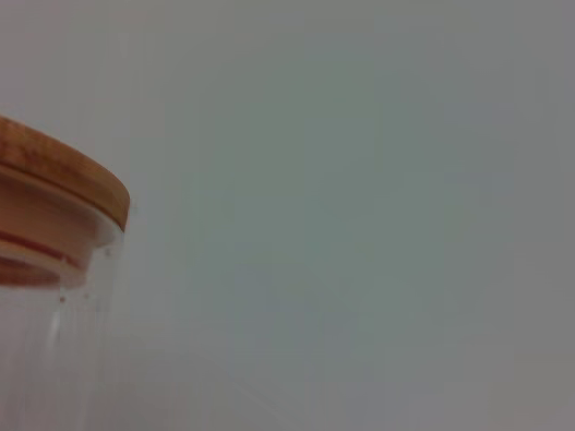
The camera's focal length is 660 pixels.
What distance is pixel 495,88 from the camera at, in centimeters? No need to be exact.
That's 37cm.
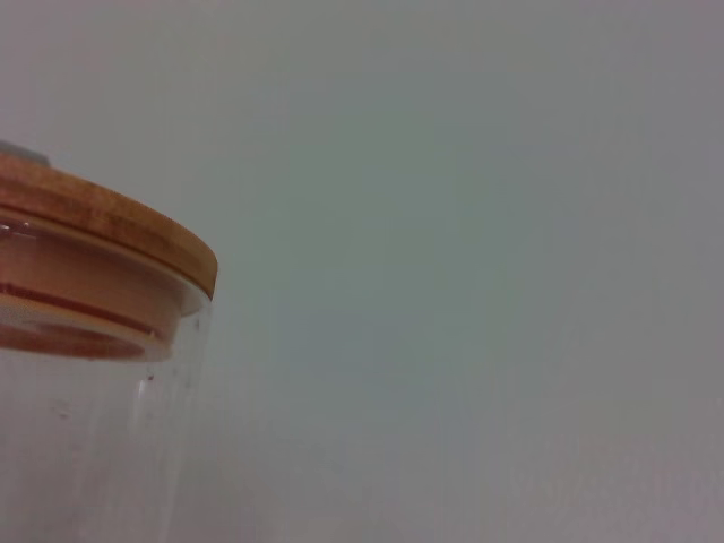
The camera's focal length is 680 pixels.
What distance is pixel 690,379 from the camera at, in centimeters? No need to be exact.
That's 33cm.
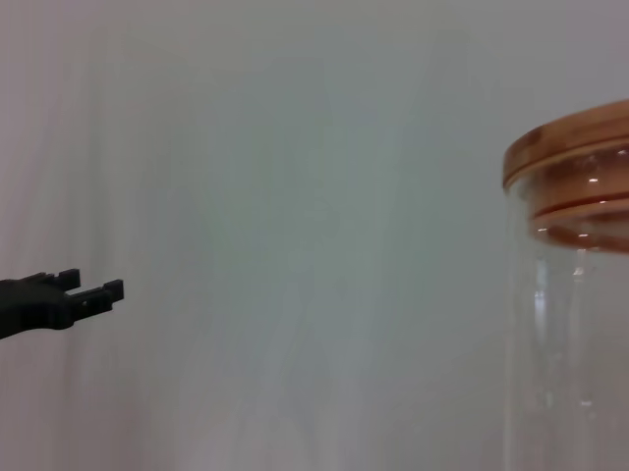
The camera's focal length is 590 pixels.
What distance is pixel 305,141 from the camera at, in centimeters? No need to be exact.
That's 60cm.
